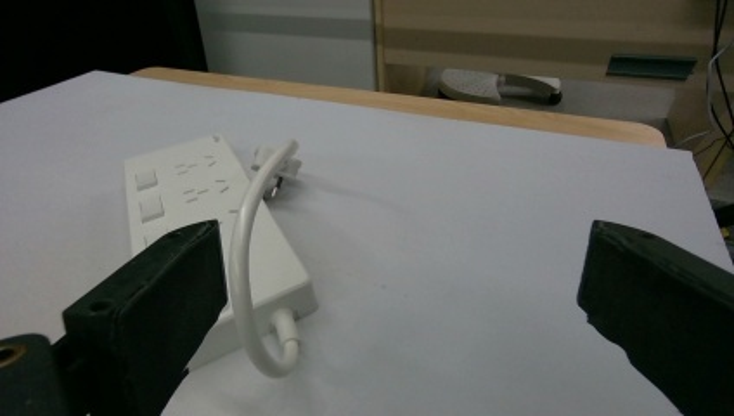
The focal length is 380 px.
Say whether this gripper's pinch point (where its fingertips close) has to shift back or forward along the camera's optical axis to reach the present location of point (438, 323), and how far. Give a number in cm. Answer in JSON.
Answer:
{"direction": "forward", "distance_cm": 9.1}

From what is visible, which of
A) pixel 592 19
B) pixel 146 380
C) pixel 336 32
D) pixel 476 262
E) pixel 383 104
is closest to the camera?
pixel 146 380

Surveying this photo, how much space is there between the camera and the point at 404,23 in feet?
4.573

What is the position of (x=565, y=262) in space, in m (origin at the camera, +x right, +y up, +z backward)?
(0.123, -0.034, -0.232)

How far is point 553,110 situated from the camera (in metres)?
1.746

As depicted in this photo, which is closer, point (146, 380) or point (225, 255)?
point (146, 380)

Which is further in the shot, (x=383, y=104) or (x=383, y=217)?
(x=383, y=104)

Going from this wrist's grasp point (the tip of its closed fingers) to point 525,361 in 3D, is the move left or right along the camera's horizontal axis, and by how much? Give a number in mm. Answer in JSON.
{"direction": "right", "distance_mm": 69}

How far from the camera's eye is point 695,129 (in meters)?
1.306

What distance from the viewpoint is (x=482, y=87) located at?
5.884 ft

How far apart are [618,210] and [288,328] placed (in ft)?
0.790

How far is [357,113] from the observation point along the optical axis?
42.5 cm

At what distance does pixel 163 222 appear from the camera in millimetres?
246

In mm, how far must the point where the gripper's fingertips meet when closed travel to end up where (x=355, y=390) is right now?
103

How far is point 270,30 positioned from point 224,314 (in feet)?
5.289

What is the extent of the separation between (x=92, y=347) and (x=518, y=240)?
0.787 ft

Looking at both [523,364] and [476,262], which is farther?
[476,262]

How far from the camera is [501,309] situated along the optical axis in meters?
0.207

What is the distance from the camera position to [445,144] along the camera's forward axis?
0.357 m

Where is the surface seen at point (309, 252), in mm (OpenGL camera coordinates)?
(-38, -30, -253)

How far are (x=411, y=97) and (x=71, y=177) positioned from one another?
388 mm

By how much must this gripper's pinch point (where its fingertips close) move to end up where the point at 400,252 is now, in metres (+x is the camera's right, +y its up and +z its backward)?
(0.014, -0.023, -0.135)

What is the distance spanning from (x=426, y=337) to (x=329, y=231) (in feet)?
0.345

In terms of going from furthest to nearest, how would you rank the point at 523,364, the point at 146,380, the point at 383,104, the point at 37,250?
the point at 383,104, the point at 37,250, the point at 523,364, the point at 146,380

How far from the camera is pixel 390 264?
0.240 metres

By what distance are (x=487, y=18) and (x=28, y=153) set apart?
1317 millimetres

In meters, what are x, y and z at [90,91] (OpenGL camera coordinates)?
(-0.403, 0.171, -0.547)
